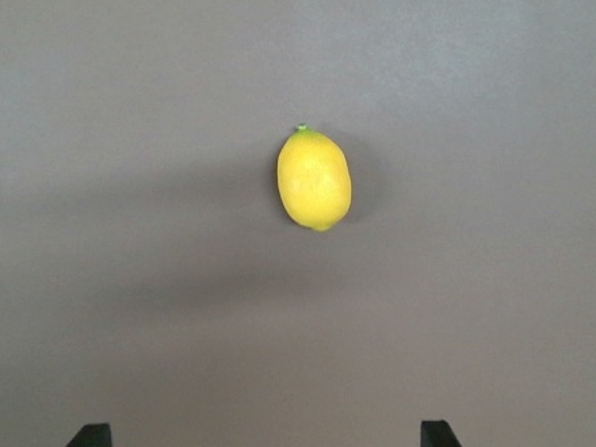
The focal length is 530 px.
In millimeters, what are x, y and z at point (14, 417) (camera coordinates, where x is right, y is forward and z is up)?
(-302, 551, -207)

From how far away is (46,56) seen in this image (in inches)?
18.75

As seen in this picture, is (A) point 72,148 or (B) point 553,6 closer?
(B) point 553,6

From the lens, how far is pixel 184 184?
1.613ft

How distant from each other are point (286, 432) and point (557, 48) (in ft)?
1.455

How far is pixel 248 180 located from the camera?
0.487 metres

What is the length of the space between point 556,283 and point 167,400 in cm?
40.1

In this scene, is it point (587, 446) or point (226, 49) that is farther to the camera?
point (587, 446)

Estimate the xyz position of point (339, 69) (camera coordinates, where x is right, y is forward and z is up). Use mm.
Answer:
(36, 462, 134)

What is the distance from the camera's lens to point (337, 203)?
43.8 centimetres

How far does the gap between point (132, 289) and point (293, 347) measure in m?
0.169

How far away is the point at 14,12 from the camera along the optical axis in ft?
1.543

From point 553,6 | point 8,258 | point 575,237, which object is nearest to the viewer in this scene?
point 553,6

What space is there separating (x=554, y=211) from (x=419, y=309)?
0.153 metres

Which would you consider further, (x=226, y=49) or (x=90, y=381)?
(x=90, y=381)

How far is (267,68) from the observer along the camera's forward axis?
46.6 centimetres

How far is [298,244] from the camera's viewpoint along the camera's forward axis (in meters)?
0.496

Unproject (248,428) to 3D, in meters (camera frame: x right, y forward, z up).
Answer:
(-0.051, 0.536, -0.213)

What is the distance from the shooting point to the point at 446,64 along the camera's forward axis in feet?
1.494

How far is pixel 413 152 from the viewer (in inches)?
18.59

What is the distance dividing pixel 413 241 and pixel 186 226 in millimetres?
215

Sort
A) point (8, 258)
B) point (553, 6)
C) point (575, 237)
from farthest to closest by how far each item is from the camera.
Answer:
point (8, 258) > point (575, 237) > point (553, 6)

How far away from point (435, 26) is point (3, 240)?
45.1cm
